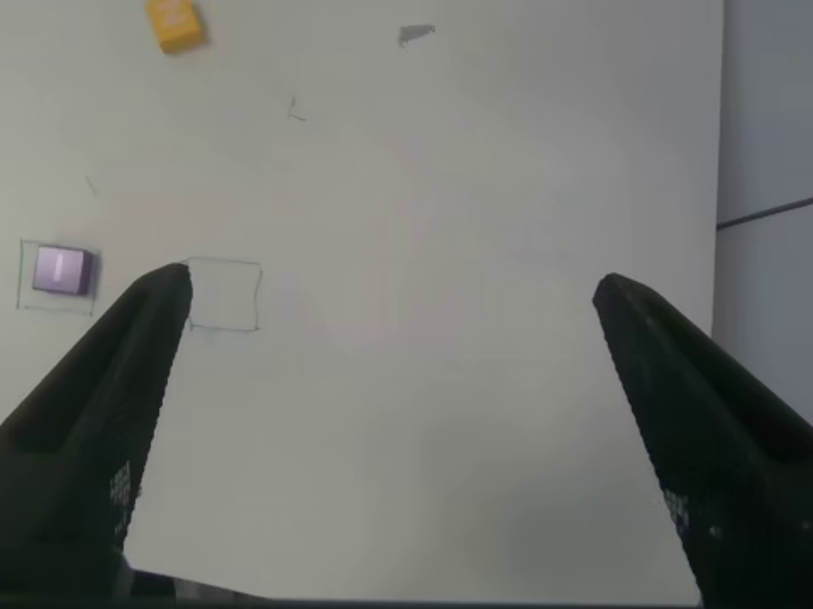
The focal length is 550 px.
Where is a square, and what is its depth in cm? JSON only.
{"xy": [61, 268], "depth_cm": 35.3}
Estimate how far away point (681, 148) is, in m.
0.411
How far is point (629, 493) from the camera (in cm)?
39.4
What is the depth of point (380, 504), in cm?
37.9
